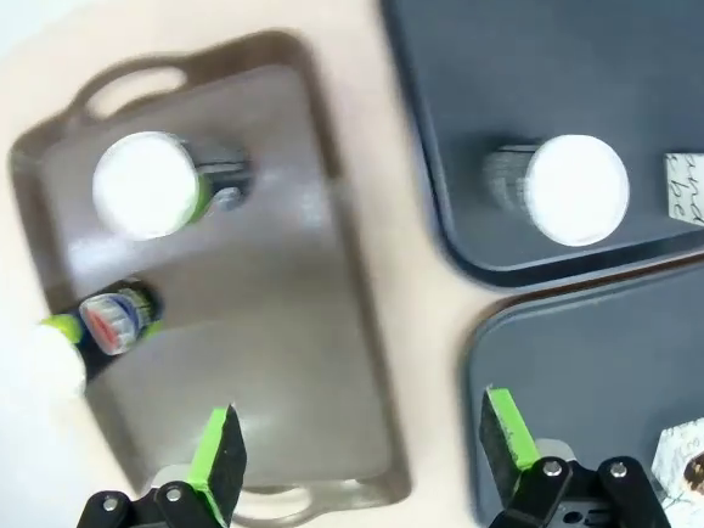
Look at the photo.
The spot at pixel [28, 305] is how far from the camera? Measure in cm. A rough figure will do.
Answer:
~35cm.
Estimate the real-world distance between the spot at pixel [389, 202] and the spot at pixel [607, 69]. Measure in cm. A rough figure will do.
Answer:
~20cm.
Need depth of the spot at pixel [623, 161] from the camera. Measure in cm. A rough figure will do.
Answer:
~29cm.
